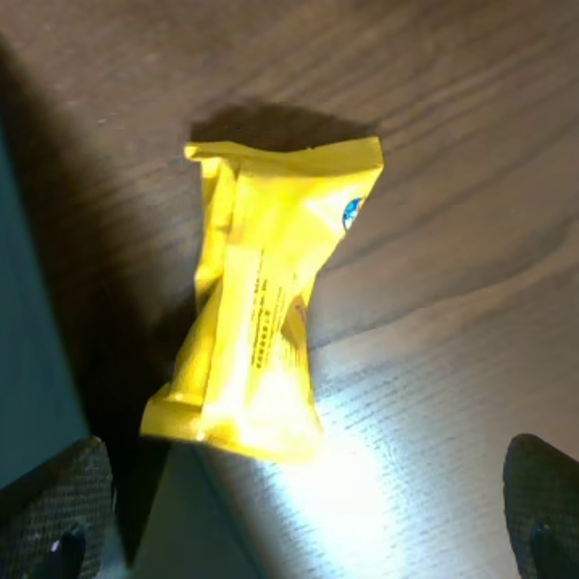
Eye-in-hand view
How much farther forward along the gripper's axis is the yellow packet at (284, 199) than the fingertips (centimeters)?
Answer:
8.5
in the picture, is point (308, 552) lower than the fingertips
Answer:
yes
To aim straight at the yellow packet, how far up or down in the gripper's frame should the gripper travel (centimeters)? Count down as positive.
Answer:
-2.9
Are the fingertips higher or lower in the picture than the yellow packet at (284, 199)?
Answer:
lower
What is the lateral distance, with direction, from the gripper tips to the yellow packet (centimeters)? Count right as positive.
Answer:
-0.5
